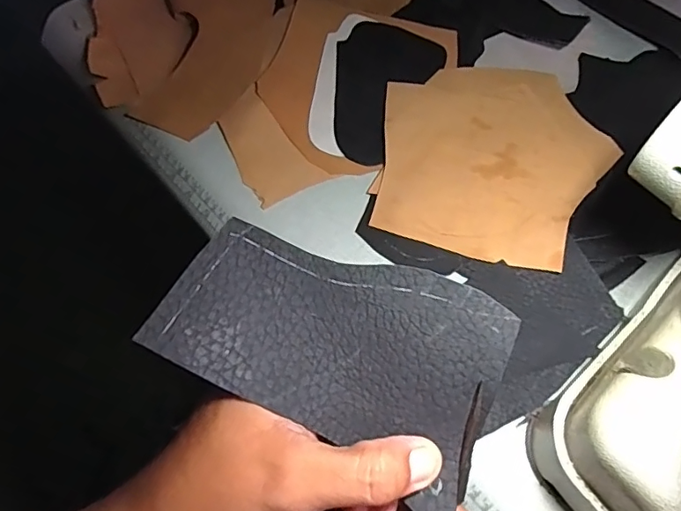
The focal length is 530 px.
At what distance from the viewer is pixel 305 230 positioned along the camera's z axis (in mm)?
427

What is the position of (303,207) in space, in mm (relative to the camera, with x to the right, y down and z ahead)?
(-30, -40, 436)

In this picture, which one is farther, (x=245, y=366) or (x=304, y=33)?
(x=304, y=33)

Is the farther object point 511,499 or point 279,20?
point 279,20

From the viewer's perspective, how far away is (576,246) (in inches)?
15.07

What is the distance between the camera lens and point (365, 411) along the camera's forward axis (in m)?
0.237

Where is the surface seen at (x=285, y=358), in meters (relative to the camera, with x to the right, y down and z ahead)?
(-0.023, 0.044, 0.233)

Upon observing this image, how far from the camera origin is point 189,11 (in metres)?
0.514

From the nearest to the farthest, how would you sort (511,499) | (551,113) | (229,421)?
(229,421) < (511,499) < (551,113)

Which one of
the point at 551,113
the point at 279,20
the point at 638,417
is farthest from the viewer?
the point at 279,20

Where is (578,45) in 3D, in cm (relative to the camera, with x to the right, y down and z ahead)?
(23.5, -20.8, 49.4)

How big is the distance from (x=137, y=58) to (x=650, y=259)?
19.09 inches

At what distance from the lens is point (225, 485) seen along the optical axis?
0.215m

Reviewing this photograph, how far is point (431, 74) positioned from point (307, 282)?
11.95 inches

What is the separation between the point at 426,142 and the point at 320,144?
9.1 cm

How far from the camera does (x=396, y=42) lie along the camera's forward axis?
1.551 feet

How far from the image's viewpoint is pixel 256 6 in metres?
0.494

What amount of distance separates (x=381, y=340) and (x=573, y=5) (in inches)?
19.78

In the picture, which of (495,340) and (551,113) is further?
(551,113)

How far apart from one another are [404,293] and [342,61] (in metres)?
0.306

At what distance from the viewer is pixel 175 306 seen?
224 mm

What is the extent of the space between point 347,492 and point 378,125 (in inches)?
12.44

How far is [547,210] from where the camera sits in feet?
1.304
